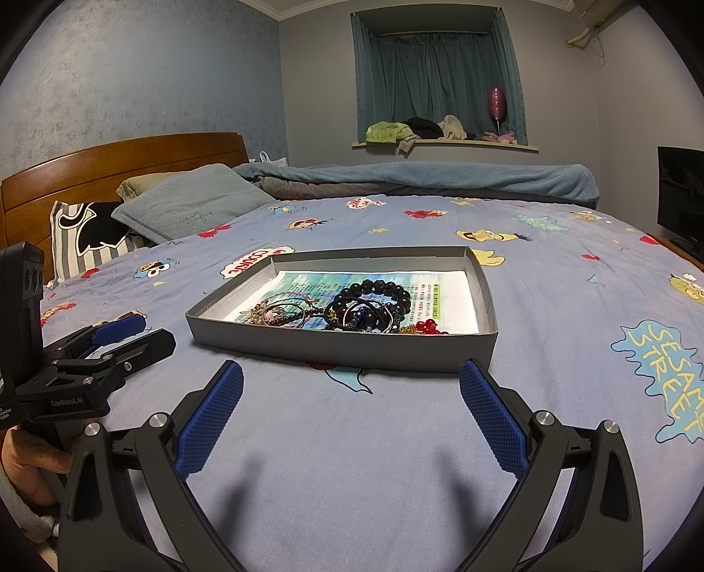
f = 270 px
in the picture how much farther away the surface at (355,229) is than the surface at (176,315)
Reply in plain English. In this image, the surface at (355,229) is behind the surface at (176,315) by roughly 32.0 cm.
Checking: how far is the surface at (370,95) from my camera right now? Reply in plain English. The scene depth at the surface at (370,95) is 197.3 cm.
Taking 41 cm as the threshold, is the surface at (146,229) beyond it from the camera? yes
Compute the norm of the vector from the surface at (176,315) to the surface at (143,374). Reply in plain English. The distance of the surface at (176,315) from the surface at (143,374) is about 13.3 cm.
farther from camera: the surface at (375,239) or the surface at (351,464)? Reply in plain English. When the surface at (375,239) and the surface at (351,464) are compared by camera distance, the farther is the surface at (375,239).
